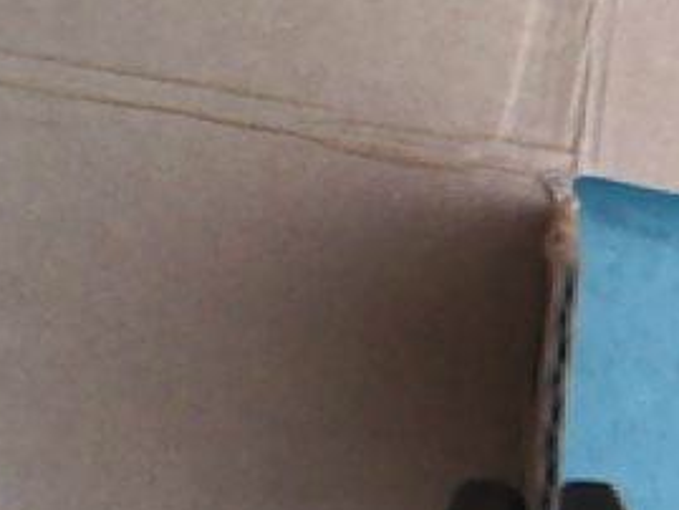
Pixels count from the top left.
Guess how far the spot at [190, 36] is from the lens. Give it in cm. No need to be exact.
21 centimeters
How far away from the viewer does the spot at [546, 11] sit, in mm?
212 millimeters
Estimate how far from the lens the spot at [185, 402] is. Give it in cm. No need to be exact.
21 centimeters
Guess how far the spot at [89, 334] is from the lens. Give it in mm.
206 millimeters
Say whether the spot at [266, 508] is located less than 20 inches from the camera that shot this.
yes
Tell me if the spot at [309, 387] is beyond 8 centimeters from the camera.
yes
